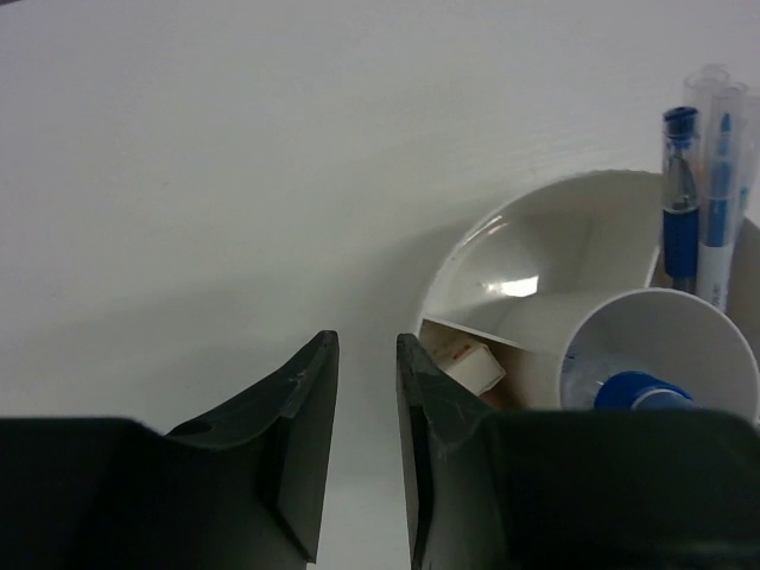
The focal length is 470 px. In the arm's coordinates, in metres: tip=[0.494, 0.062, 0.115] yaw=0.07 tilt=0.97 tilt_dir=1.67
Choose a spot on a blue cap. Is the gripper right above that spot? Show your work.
Blue cap: at (624, 388)
Where the gripper would land: (381, 337)
Error right in the picture ≈ 0.079 m
Error up in the picture ≈ -0.014 m
Picture right, in the arm's axes = (cos(yaw), sin(yaw)) = (cos(0.07), sin(0.07)) = (0.998, 0.070)
Picture up, in the arm's axes = (-sin(yaw), cos(yaw)) = (-0.070, 0.998)
Move = error right × picture right + error up × picture up = 0.079 × (0.998, 0.070) + (-0.014) × (-0.070, 0.998) = (0.080, -0.008) m
Goal = tip + move = (0.494, 0.062) + (0.080, -0.008) = (0.574, 0.054) m
Distance to move = √(0.080² + (-0.008)²) = 0.080 m
Lined up (within 0.02 m)? 0.080 ≥ 0.02, so no
